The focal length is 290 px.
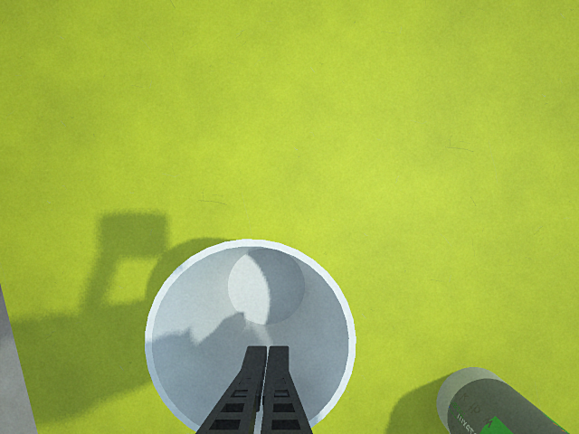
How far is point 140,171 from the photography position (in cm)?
21.4

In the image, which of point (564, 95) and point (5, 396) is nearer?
point (564, 95)

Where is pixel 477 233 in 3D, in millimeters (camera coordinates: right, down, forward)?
(143, 13, 217)

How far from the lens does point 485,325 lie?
21.9cm

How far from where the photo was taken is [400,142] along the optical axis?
0.704 feet

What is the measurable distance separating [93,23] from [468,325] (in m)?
0.36

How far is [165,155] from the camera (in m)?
0.21

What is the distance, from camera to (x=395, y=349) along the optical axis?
0.720 feet

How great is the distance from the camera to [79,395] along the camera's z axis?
21.9cm

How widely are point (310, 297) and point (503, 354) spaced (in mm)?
161

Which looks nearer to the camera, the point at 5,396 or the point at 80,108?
the point at 80,108

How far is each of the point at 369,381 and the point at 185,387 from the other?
0.486ft

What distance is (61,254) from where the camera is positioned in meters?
0.22

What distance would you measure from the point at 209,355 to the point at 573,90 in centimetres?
31.5

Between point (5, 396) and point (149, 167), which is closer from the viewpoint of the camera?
point (149, 167)

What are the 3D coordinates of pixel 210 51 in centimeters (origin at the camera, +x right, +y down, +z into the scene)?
(-5.9, -12.3, 21.2)

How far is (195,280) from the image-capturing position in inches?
5.89
